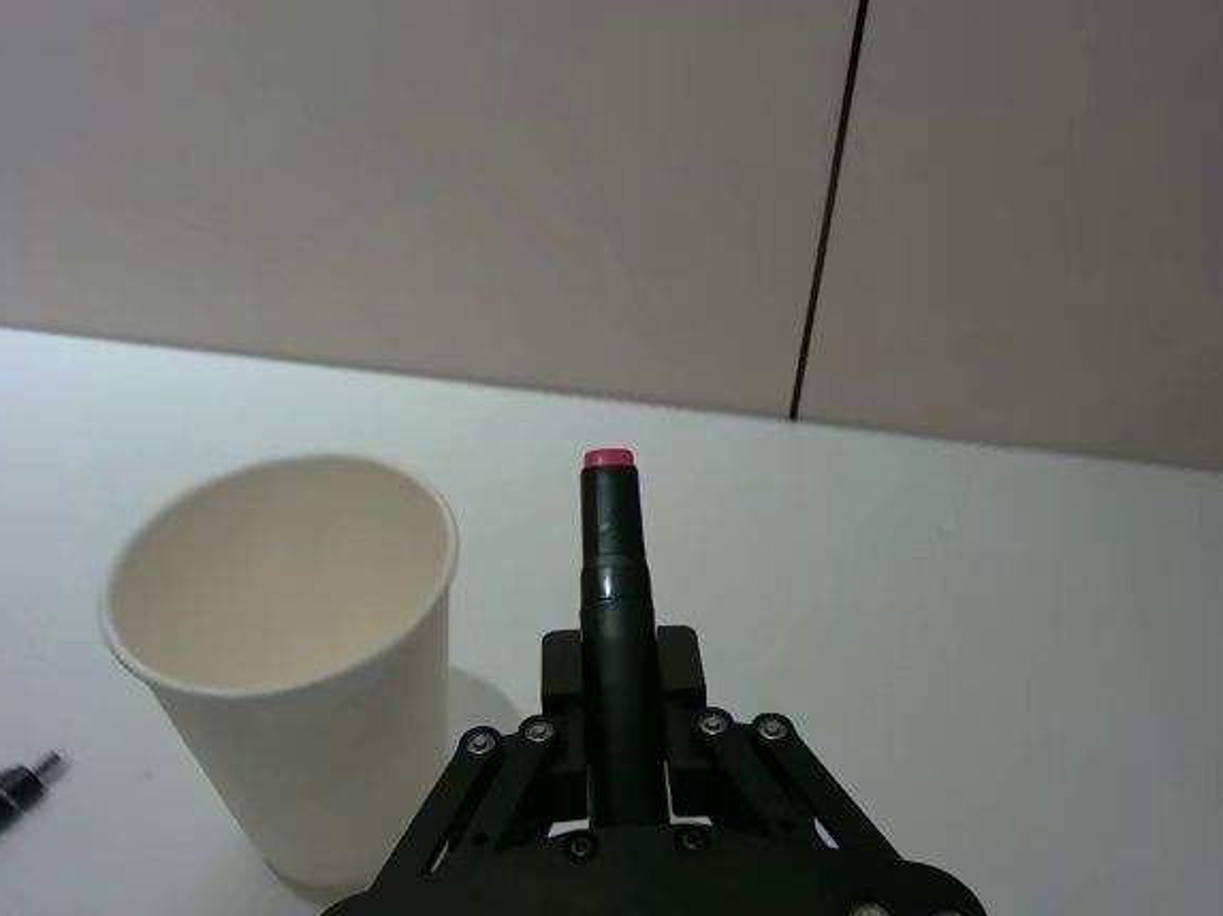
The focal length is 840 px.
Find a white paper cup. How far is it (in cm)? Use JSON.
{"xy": [278, 603], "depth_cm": 26.6}
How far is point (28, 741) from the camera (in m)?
0.304
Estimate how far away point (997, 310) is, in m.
0.422
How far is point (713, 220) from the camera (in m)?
0.424
